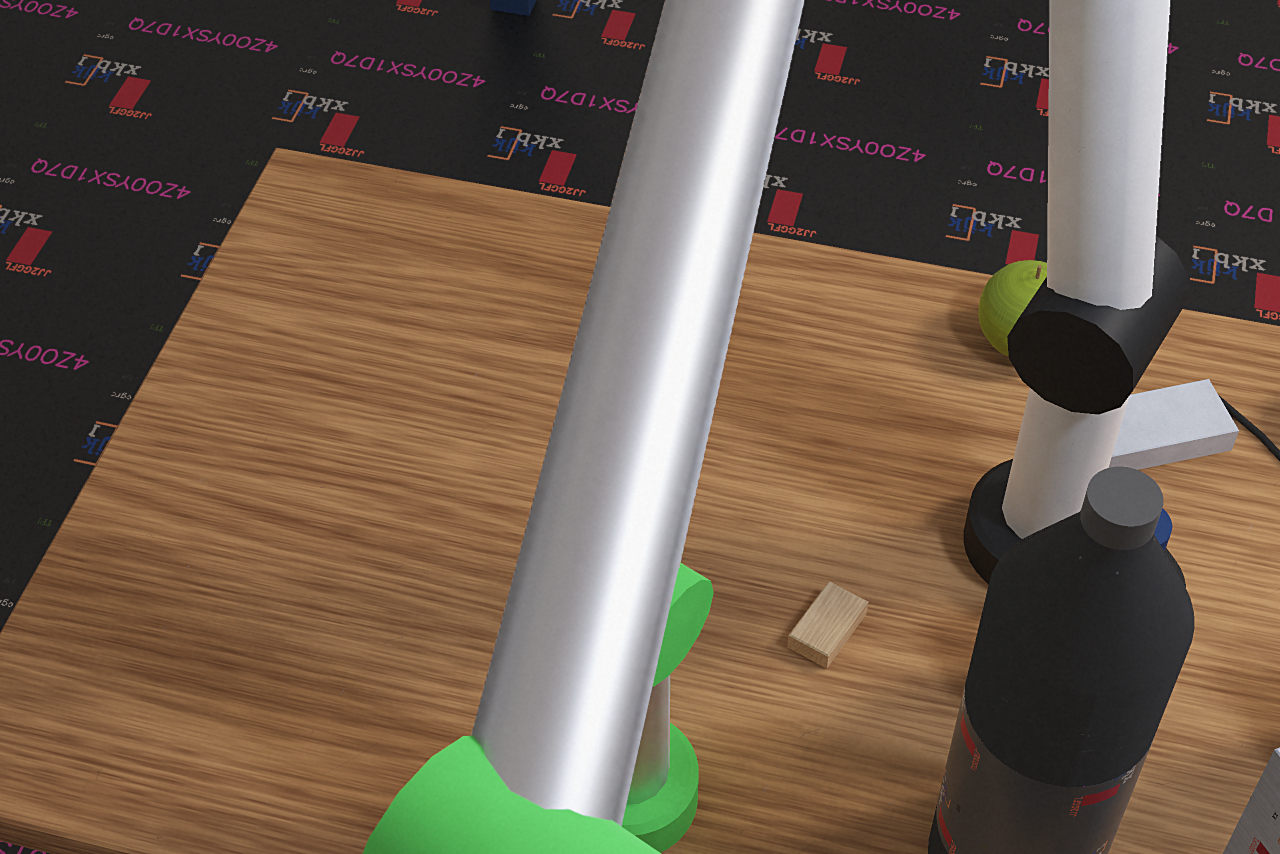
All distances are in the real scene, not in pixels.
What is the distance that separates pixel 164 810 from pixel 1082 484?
0.526 metres

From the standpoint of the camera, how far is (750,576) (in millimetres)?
1104

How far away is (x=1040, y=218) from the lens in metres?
2.438

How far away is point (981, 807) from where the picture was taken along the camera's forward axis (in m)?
0.888

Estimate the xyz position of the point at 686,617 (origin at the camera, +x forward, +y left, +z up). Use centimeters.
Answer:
(85.4, -2.1, -8.6)

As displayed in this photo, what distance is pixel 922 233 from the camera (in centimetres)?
242.3

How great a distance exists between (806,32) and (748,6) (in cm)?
216.0

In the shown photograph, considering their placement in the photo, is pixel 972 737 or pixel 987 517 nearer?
pixel 972 737

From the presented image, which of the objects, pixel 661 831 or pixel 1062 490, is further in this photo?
pixel 1062 490

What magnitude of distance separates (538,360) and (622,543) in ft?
2.380

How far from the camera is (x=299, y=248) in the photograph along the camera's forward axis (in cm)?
128.0

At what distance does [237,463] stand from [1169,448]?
1.867 ft

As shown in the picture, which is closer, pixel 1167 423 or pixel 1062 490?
pixel 1062 490

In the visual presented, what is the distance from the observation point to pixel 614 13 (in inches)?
106.81

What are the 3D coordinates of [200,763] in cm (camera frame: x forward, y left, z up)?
(102.8, 24.0, -18.3)

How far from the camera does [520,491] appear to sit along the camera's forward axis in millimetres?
1145

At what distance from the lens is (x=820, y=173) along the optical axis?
2.496 m
